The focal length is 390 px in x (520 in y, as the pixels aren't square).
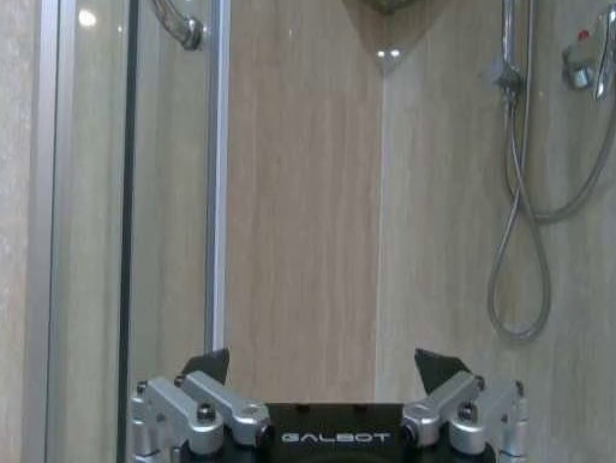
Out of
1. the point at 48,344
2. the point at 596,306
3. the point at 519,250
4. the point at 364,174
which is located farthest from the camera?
the point at 364,174

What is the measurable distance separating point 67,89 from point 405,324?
860 mm

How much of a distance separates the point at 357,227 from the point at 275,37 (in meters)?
0.43

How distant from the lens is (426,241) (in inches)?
40.31

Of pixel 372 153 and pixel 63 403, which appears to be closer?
pixel 63 403

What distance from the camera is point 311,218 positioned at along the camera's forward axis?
3.210 feet

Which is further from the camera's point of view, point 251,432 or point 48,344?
point 48,344

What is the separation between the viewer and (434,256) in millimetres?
1007

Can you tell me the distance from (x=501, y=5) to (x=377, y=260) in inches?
22.28

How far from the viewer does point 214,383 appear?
0.15m

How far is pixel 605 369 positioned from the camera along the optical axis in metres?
0.74

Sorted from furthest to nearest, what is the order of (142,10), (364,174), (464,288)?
(364,174) → (464,288) → (142,10)

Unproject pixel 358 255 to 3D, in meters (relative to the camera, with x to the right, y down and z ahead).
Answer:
(0.139, 0.051, 1.088)

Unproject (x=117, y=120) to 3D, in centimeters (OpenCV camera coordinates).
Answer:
(-32.5, -14.1, 65.7)

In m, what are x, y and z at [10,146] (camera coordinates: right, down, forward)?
(-0.443, -0.095, 0.570)

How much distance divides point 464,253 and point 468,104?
0.27 m

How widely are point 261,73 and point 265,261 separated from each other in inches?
12.44

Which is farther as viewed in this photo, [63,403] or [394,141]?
[394,141]

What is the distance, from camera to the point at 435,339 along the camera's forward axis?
99.3cm

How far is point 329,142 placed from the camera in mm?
1015

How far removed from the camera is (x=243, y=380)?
2.785ft

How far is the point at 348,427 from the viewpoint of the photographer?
0.14m

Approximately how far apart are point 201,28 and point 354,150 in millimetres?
795
